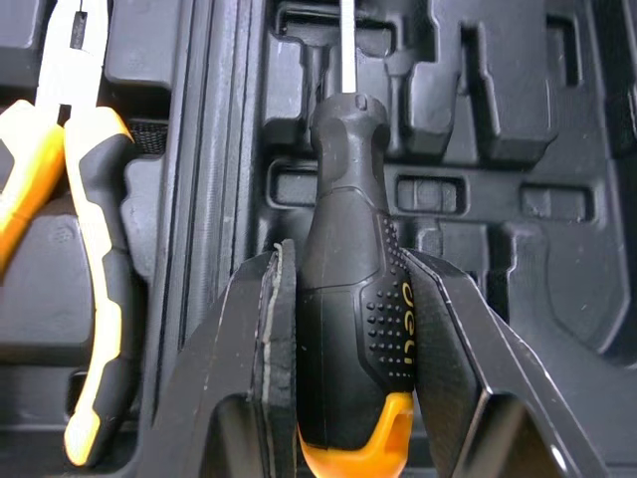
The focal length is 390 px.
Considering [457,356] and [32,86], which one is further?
[32,86]

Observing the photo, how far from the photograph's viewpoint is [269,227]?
124 mm

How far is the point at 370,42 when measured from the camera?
0.147 meters

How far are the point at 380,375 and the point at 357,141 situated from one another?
0.054 meters

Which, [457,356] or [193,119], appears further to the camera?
[193,119]

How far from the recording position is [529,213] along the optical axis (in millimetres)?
137

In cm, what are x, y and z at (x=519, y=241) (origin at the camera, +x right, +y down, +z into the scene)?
(6.9, 0.1, 13.3)

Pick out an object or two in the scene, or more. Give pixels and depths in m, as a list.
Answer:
- screwdriver (350, 249): 0.080 m

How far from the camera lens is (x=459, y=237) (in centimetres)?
13.2

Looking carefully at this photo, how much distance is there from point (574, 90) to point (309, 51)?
0.331 ft

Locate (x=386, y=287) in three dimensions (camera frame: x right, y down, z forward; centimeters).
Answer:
(1.3, 1.0, 7.7)

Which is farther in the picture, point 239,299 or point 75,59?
point 75,59

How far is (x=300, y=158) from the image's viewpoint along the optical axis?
0.133 metres

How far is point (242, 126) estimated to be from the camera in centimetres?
12.3

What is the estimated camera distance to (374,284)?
3.00 inches

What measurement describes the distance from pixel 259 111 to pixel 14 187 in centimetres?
8.0

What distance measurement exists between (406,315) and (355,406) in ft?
0.066

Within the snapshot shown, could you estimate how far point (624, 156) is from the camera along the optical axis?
0.455 feet
